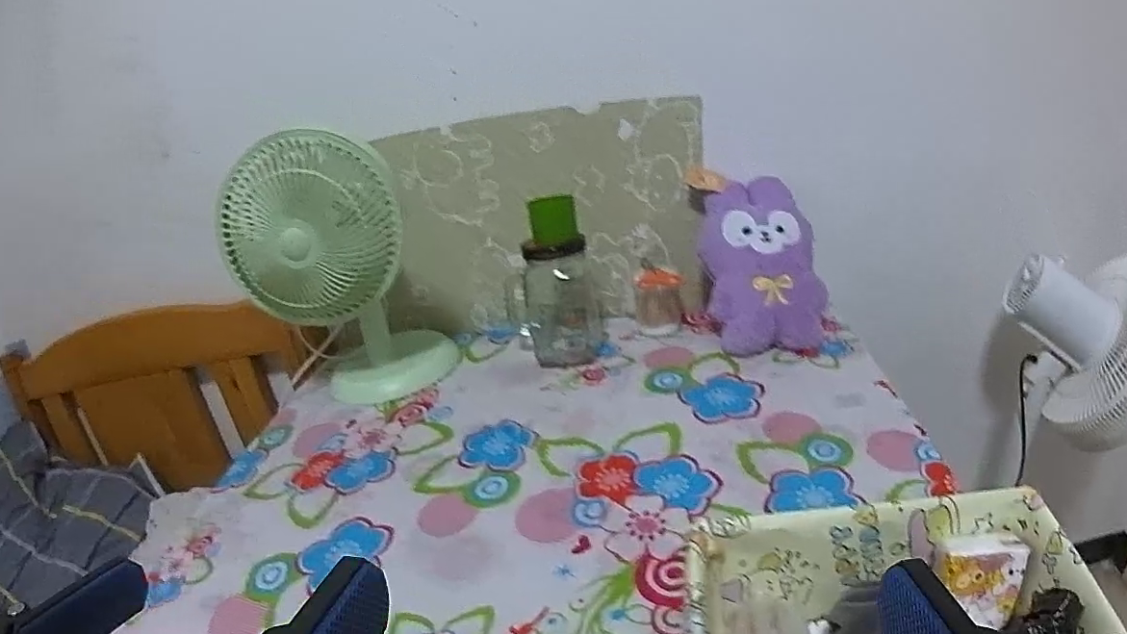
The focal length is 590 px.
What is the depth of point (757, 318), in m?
0.64
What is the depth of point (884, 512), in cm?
27.5
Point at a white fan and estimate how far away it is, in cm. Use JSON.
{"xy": [1114, 332], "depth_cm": 57.6}
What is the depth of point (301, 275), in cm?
52.2
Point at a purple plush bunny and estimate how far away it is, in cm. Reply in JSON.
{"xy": [755, 240], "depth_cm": 64.2}
